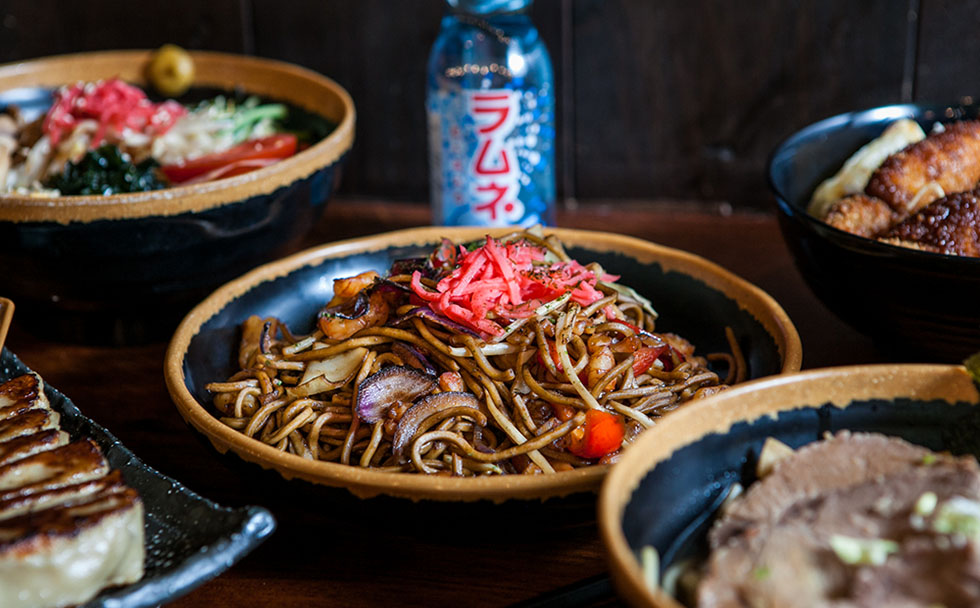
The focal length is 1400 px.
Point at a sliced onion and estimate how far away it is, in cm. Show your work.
Location: (425, 413)
Edges: (391, 442), (471, 394)
Apparent size = sqrt((471 - 391)**2 + (442 - 394)**2) = 93 px
Real size ~ 3.4 cm
Distance = focal length * real size / apparent size = 1400 * 3.4 / 93 = 51.2 cm
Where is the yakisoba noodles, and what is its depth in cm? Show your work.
Location: (467, 367)
Edges: (207, 387), (735, 347)
Apparent size = sqrt((735 - 207)**2 + (387 - 347)**2) = 530 px
Real size ~ 19.9 cm
Distance = focal length * real size / apparent size = 1400 * 19.9 / 530 = 52.6 cm
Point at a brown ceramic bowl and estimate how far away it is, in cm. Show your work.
Location: (309, 288)
Edges: (169, 373), (784, 313)
Apparent size = sqrt((784 - 169)**2 + (373 - 313)**2) = 618 px
Real size ~ 25.2 cm
Distance = focal length * real size / apparent size = 1400 * 25.2 / 618 = 57.1 cm
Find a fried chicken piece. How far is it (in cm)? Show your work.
Location: (861, 215)
Edges: (827, 213), (896, 218)
Apparent size = sqrt((896 - 827)**2 + (218 - 213)**2) = 69 px
Real size ~ 2.9 cm
Distance = focal length * real size / apparent size = 1400 * 2.9 / 69 = 58.8 cm
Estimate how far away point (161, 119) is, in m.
0.74
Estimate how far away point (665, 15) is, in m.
0.80
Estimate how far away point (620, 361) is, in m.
0.54
